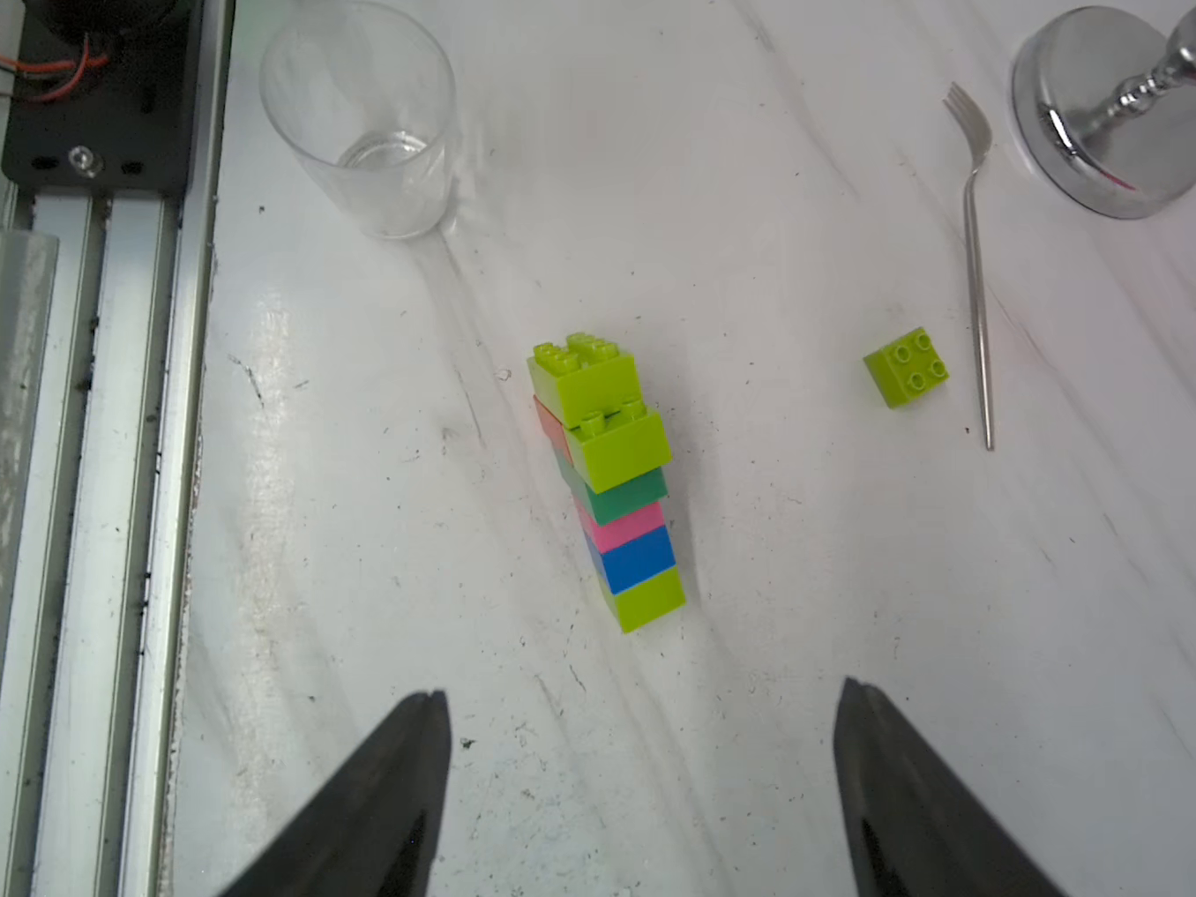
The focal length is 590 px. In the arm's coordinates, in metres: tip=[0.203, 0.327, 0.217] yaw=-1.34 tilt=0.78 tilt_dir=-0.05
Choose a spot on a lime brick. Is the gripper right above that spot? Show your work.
Lime brick: pixel (659, 596)
Where the gripper would land: (533, 621)
Offset right in the image ~ 0.053 m
Offset up in the image ~ 0.011 m
Image right, in the arm's axes = (cos(yaw), sin(yaw)) = (cos(-1.34), sin(-1.34)) = (0.229, -0.973)
Image up, in the arm's axes = (-sin(yaw), cos(yaw)) = (0.973, 0.229)
Move = offset right * image right + offset up * image up = 0.053 * (0.229, -0.973) + 0.011 * (0.973, 0.229) = (0.023, -0.049) m
New position = tip + move = (0.203, 0.327) + (0.023, -0.049) = (0.226, 0.278) m
Length of the move = sqrt(0.023**2 + (-0.049)**2) = 0.054 m
Lined up (within 0.02 m)? 0.054 >= 0.02, so no
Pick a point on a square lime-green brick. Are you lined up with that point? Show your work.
Square lime-green brick: pixel (906, 369)
Where the gripper would land: (533, 621)
Offset right in the image ~ 0.198 m
Offset up in the image ~ 0.124 m
Image right, in the arm's axes = (cos(yaw), sin(yaw)) = (cos(-1.34), sin(-1.34)) = (0.229, -0.973)
Image up, in the arm's axes = (-sin(yaw), cos(yaw)) = (0.973, 0.229)
Move = offset right * image right + offset up * image up = 0.198 * (0.229, -0.973) + 0.124 * (0.973, 0.229) = (0.166, -0.164) m
New position = tip + move = (0.203, 0.327) + (0.166, -0.164) = (0.369, 0.163) m
Length of the move = sqrt(0.166**2 + (-0.164)**2) = 0.233 m
Lined up (within 0.02 m)? 0.233 >= 0.02, so no
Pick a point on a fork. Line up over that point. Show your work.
Fork: pixel (959, 104)
Where the gripper would land: (533, 621)
Offset right in the image ~ 0.264 m
Offset up in the image ~ 0.304 m
Image right, in the arm's axes = (cos(yaw), sin(yaw)) = (cos(-1.34), sin(-1.34)) = (0.229, -0.973)
Image up, in the arm's axes = (-sin(yaw), cos(yaw)) = (0.973, 0.229)
Move = offset right * image right + offset up * image up = 0.264 * (0.229, -0.973) + 0.304 * (0.973, 0.229) = (0.356, -0.187) m
New position = tip + move = (0.203, 0.327) + (0.356, -0.187) = (0.559, 0.140) m
Length of the move = sqrt(0.356**2 + (-0.187)**2) = 0.402 m
Lined up before the move (within 0.02 m)? 0.402 >= 0.02, so no
